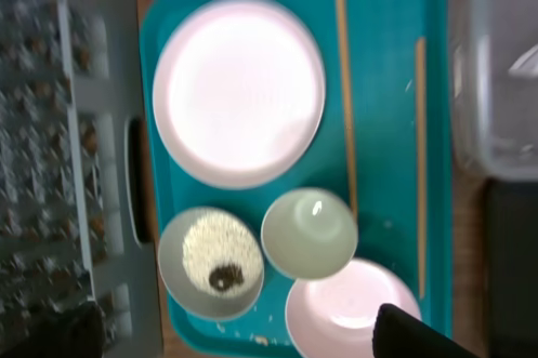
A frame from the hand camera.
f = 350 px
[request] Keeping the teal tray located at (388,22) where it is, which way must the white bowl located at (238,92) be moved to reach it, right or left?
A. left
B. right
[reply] B.
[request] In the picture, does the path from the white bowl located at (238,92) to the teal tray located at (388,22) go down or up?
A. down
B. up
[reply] B.
